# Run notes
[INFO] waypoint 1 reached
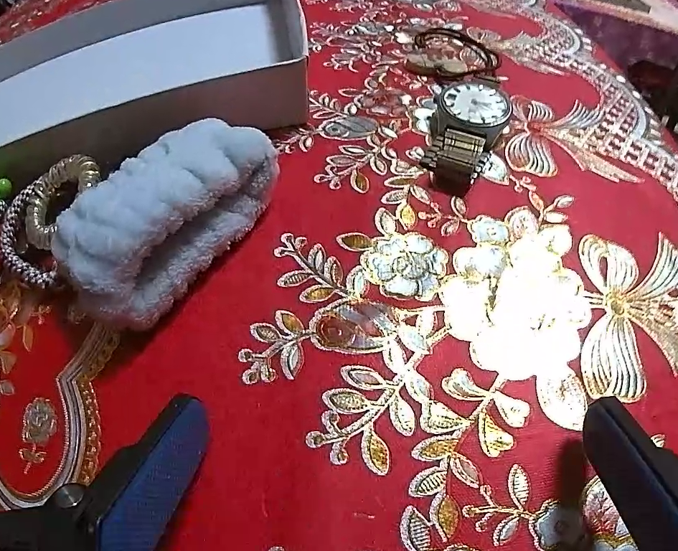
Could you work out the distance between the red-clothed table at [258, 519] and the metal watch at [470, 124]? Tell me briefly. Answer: Somewhere around 17 cm.
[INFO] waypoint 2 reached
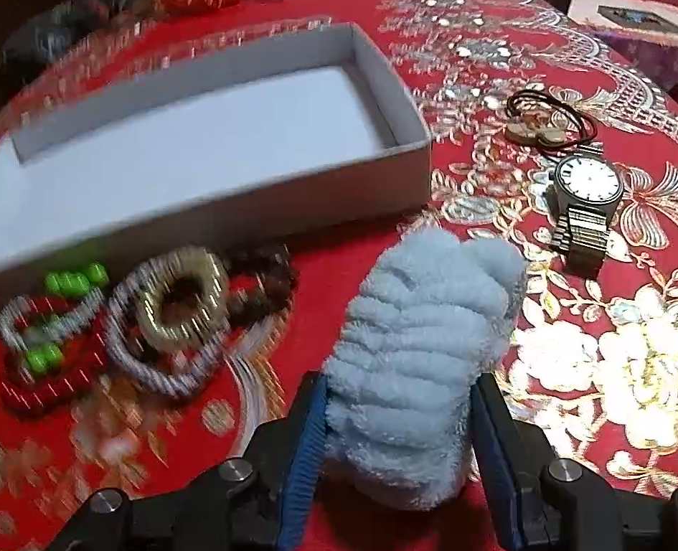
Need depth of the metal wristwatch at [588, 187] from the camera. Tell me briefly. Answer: Depth: 18 cm.
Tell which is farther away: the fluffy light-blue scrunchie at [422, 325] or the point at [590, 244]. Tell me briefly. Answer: The farther one is the point at [590, 244].
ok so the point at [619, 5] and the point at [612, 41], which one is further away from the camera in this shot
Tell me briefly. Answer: That would be the point at [619, 5].
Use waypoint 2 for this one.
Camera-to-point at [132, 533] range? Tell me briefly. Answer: The point at [132, 533] sits about 7 cm away.
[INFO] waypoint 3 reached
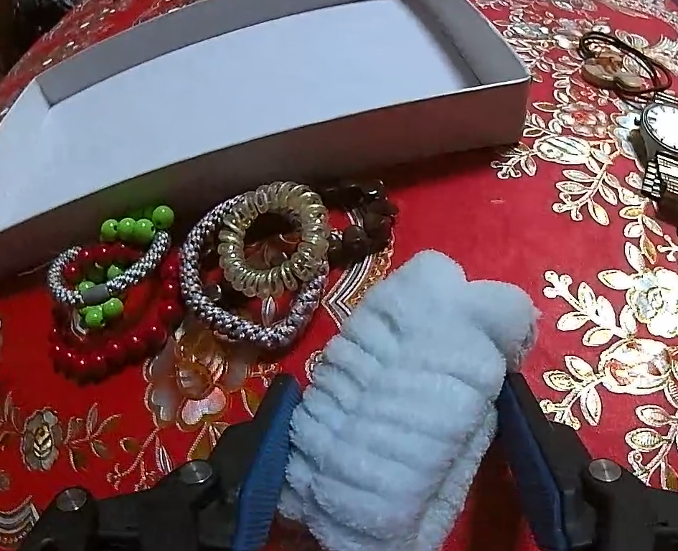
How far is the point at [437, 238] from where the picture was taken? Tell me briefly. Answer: The point at [437, 238] sits about 16 cm away.
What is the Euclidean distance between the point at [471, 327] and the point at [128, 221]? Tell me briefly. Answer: Around 14 cm, point to point.
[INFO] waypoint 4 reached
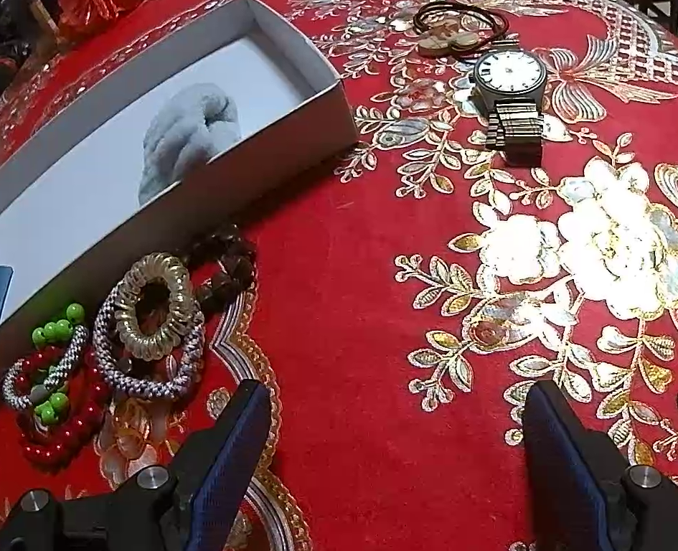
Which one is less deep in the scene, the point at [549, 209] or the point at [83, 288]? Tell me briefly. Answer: The nearer one is the point at [549, 209].
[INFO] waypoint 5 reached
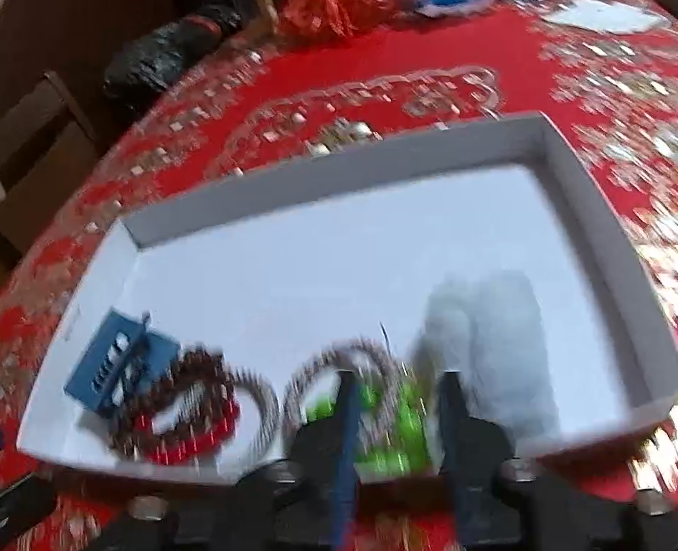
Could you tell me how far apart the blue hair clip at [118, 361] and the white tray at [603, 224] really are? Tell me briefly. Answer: About 27 cm, straight-line.
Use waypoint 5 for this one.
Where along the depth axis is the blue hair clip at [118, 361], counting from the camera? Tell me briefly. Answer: That's 22 cm.
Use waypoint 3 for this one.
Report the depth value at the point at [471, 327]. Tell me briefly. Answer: Roughly 10 cm from the viewpoint.
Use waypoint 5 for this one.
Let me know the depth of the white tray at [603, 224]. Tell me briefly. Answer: Somewhere near 19 cm.
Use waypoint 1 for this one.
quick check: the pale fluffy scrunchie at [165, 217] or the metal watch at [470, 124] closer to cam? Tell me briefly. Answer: The pale fluffy scrunchie.
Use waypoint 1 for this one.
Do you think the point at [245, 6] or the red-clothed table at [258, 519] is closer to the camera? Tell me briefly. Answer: Looks like the red-clothed table at [258, 519].
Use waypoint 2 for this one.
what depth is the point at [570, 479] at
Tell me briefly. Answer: Around 7 cm.
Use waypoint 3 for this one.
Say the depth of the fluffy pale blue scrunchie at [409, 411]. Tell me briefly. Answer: Looks like 9 cm.
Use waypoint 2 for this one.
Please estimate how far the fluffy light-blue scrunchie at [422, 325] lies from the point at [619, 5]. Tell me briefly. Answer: roughly 233 cm
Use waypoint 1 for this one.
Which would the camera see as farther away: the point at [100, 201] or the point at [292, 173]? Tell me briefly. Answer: I'd go with the point at [292, 173].
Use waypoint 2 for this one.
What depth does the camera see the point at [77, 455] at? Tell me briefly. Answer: That's 14 cm.
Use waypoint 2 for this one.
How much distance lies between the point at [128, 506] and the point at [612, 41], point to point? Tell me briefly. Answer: About 182 cm, straight-line.
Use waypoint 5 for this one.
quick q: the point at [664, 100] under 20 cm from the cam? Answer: no
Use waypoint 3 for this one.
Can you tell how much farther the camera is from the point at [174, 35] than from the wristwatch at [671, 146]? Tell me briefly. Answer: 15 cm behind.
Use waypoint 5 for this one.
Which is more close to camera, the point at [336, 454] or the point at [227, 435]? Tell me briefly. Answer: the point at [336, 454]
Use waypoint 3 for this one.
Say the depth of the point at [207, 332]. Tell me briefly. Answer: About 16 cm from the camera.
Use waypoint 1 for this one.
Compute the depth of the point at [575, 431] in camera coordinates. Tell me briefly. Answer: 11 cm, roughly.
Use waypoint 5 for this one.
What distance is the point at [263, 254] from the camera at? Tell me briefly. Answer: 29 cm, roughly.
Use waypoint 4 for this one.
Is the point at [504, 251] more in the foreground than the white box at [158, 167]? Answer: yes
